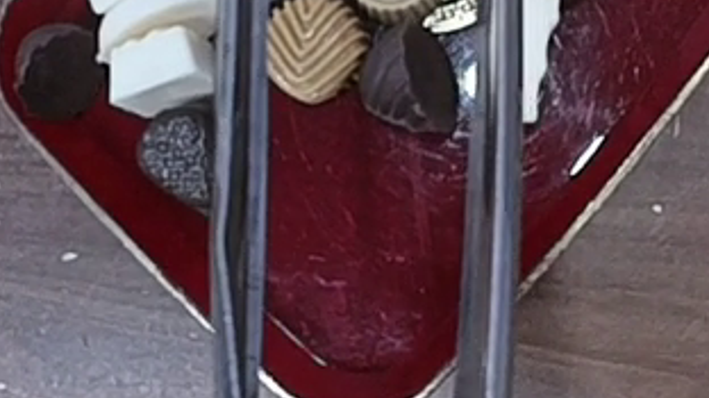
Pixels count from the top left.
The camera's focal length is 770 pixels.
will need to grip the small chocolate seen at [410, 89], how wide is it
(Unit: m) Digits only.
=> 0.023
Camera-to-small chocolate seen at [410, 89] range in m? Digits only.
=> 0.185
